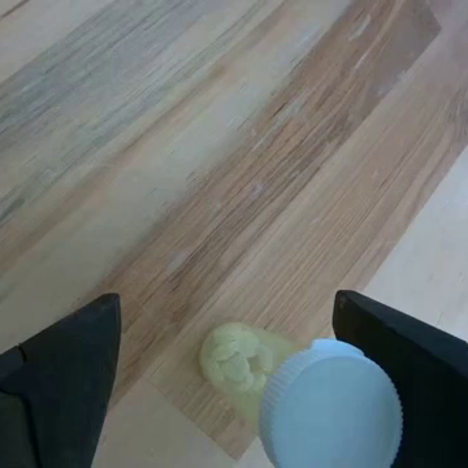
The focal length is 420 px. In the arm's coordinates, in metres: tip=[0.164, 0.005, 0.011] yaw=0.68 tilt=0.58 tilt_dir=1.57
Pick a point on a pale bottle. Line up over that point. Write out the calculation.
Pale bottle: pixel (321, 403)
Where the gripper would land: (192, 305)
Gap right in the image ≈ -0.007 m (measured parallel to the ground, though from here the point appears right of the landing spot)
Gap up in the image ≈ -0.011 m
Image right, in the arm's axes = (cos(yaw), sin(yaw)) = (cos(0.68), sin(0.68)) = (0.778, 0.629)
Image up, in the arm's axes = (-sin(yaw), cos(yaw)) = (-0.629, 0.778)
Move = gap right * image right + gap up * image up = -0.007 * (0.778, 0.629) + (-0.011) * (-0.629, 0.778) = (0.001, -0.013) m
Goal = tip + move = (0.164, 0.005) + (0.001, -0.013) = (0.165, -0.008) m
Distance to move = sqrt(0.001^2 + (-0.013)^2) = 0.013 m
Lined up to begin with (within 0.02 m)? 0.013 < 0.02, so yes
